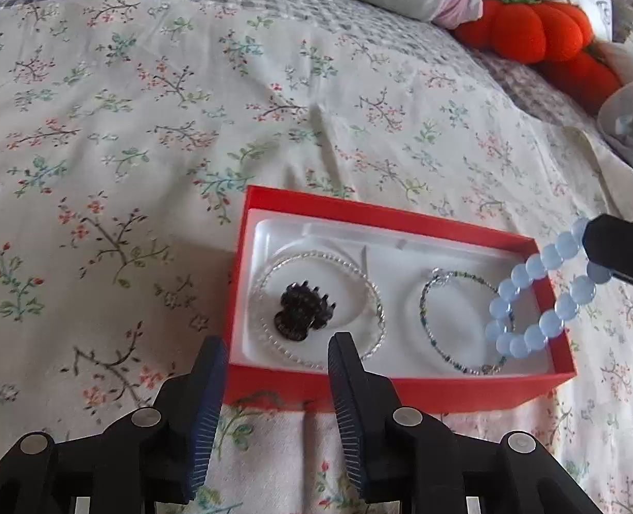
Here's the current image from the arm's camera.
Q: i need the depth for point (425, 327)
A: Roughly 18.3 centimetres.
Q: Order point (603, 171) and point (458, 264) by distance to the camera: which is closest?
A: Point (458, 264).
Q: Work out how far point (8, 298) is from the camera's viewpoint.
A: Roughly 15.5 centimetres.
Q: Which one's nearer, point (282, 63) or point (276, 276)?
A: Point (276, 276).
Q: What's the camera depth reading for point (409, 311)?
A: Roughly 18.8 centimetres.
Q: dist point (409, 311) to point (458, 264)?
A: Roughly 4.7 centimetres.
